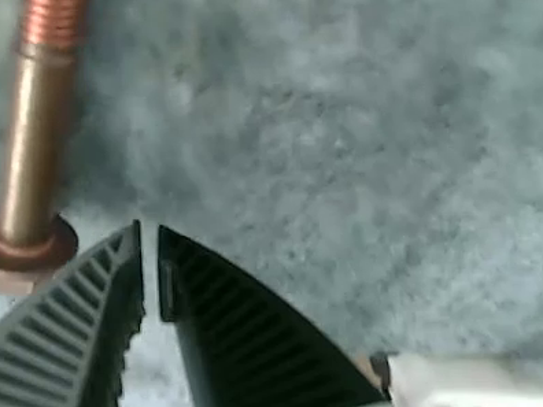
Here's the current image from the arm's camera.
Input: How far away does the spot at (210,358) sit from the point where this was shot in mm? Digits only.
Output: 96
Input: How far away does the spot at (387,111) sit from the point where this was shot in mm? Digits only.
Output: 127
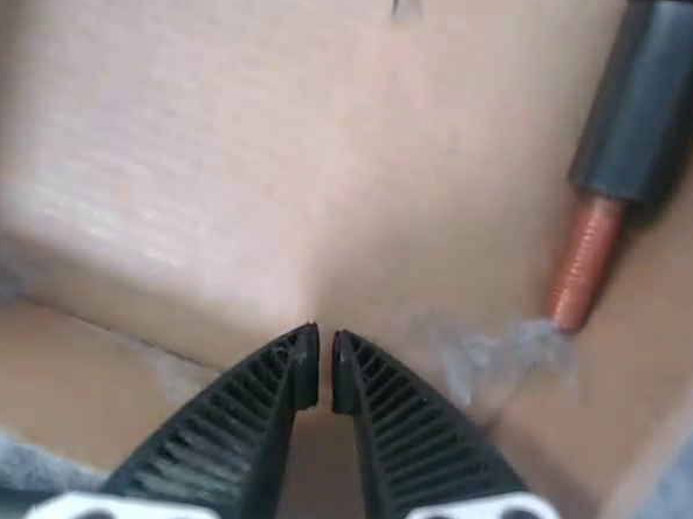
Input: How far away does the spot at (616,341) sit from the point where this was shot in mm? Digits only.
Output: 118
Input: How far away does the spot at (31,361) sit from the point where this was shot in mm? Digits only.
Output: 136
